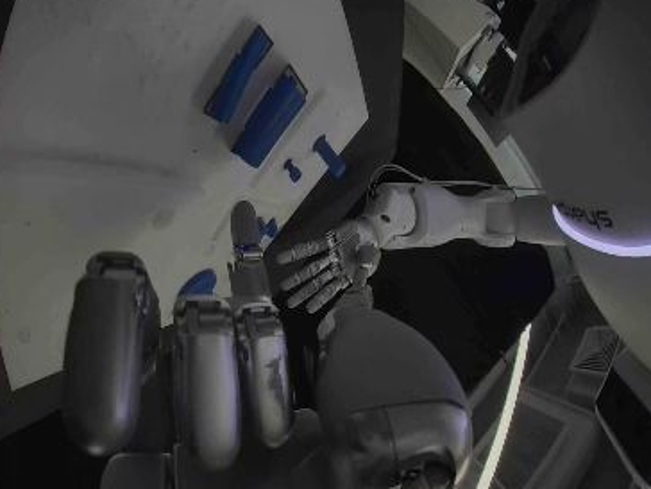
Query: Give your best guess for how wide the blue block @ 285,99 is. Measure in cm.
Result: approximately 2.9 centimeters
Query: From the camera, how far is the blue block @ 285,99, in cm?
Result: approximately 16.6 centimeters
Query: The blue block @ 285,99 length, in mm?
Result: approximately 68 millimeters
